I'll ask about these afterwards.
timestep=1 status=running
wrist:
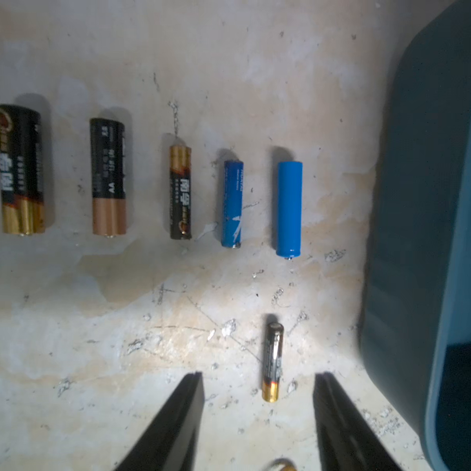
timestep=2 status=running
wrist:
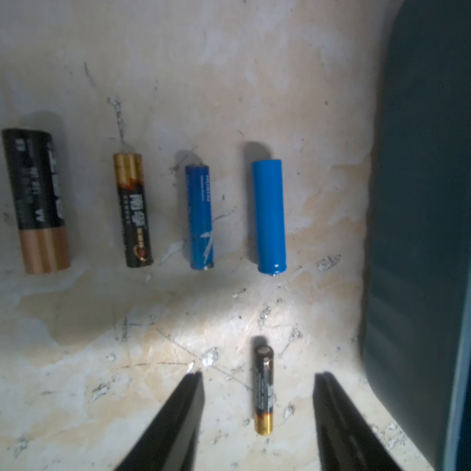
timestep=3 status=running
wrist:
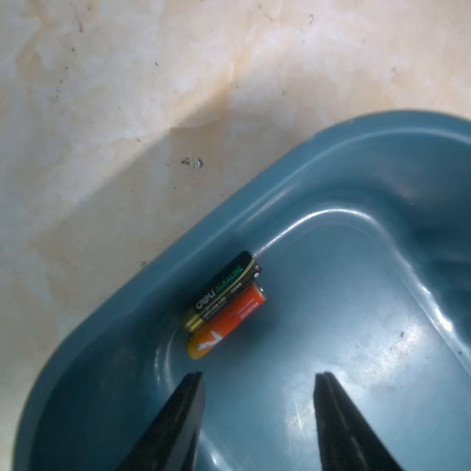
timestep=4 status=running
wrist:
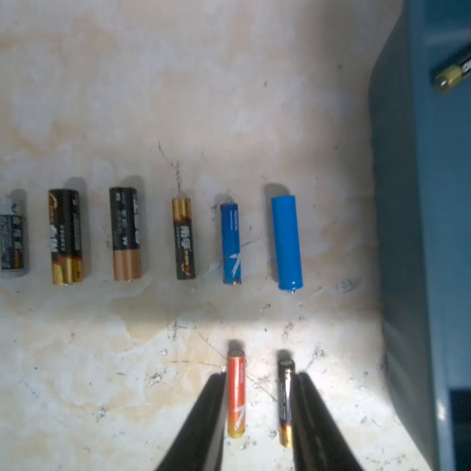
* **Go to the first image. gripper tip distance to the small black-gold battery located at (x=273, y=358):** 6 centimetres
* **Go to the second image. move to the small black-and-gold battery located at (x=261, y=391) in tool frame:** Left 0 centimetres, down 4 centimetres, forward 2 centimetres
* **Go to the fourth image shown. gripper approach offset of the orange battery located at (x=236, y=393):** 3 centimetres
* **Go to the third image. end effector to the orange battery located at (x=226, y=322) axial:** 3 centimetres
